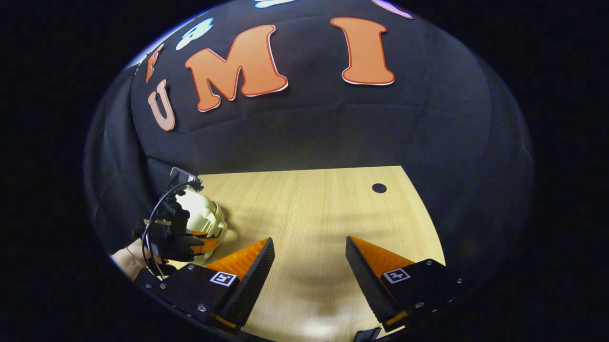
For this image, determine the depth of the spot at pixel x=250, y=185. 61.3 centimetres
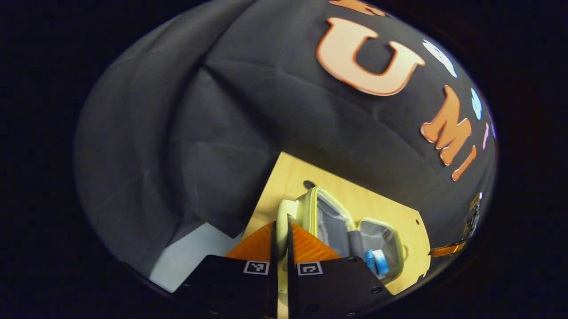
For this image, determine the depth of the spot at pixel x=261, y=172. 66.9 centimetres
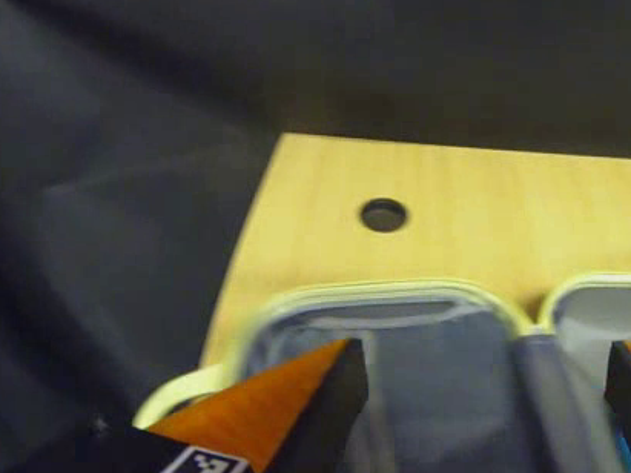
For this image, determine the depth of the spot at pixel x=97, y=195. 64.0 centimetres
